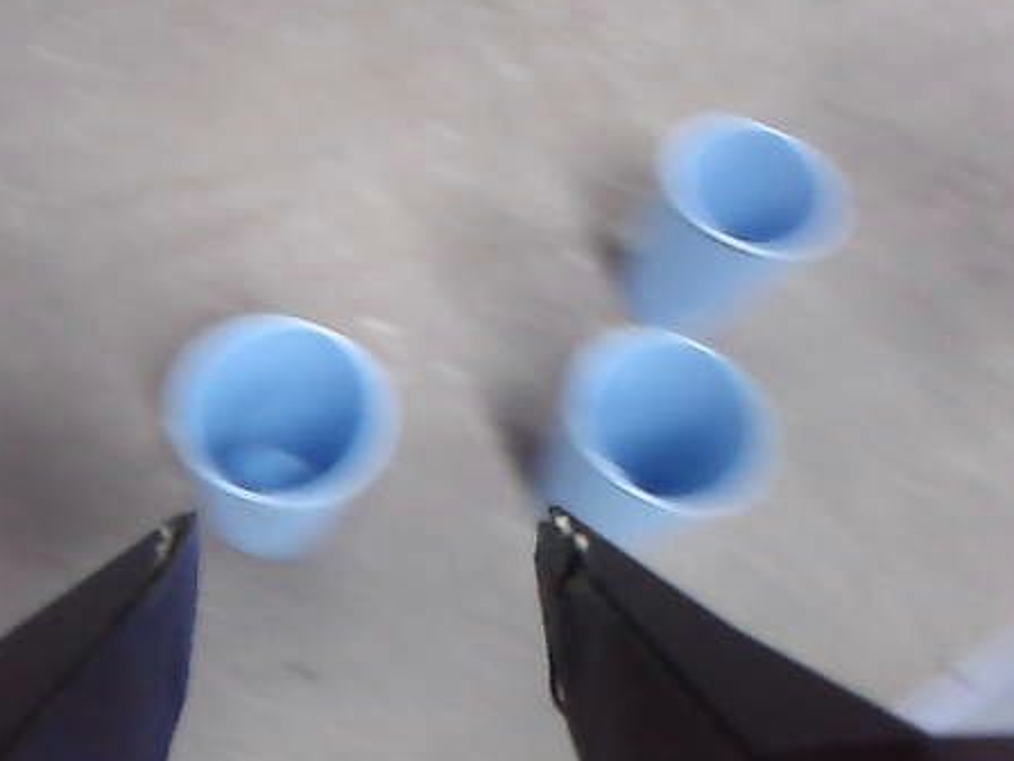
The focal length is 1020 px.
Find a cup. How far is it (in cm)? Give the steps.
Location: (752, 204)
Edge pixels: (706, 331), (775, 129)
Span in pixels = sqrt((775 - 706)^2 + (331 - 129)^2) = 213 px
Physical span ≈ 11.8 cm
Depth = focal length * physical span / span in pixels = 1020 * 11.8 / 213 = 56.5 cm
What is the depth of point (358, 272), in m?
0.58
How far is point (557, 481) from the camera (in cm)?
46.6
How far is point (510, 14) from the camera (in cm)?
70.8
